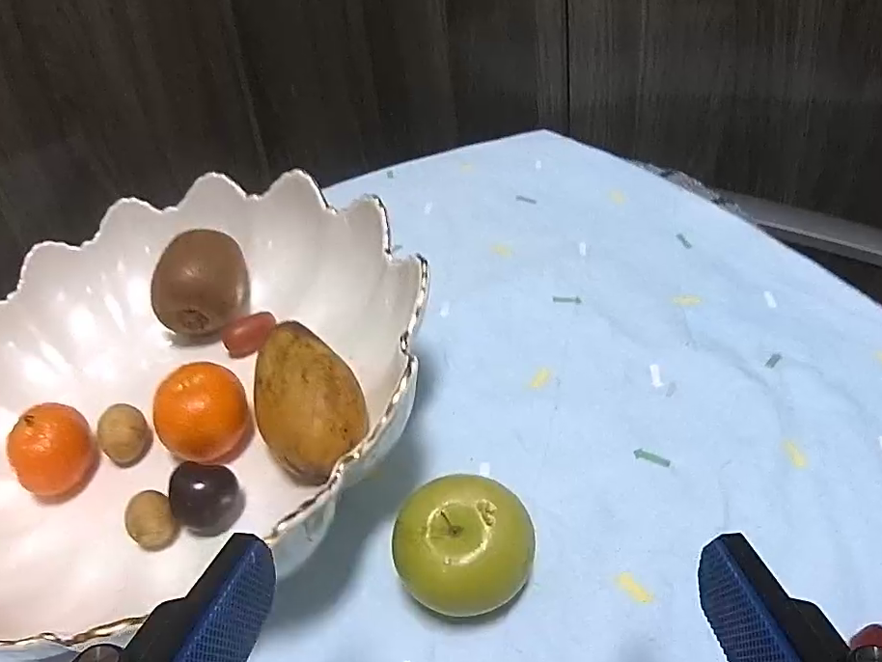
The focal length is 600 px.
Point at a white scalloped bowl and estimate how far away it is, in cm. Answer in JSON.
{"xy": [12, 592], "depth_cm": 17.7}
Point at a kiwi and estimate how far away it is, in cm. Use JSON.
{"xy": [200, 283], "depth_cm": 28.1}
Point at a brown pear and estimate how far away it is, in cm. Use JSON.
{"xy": [308, 400], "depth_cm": 20.9}
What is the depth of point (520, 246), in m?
0.359
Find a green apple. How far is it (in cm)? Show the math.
Location: (462, 543)
Edge pixels: (391, 546), (536, 546)
Apparent span = 536 - 391 = 145 px
True span ≈ 4.7 cm
Depth = focal length * true span / apparent span = 600 * 4.7 / 145 = 19.4 cm
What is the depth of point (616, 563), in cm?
20.9
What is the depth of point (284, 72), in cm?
57.0
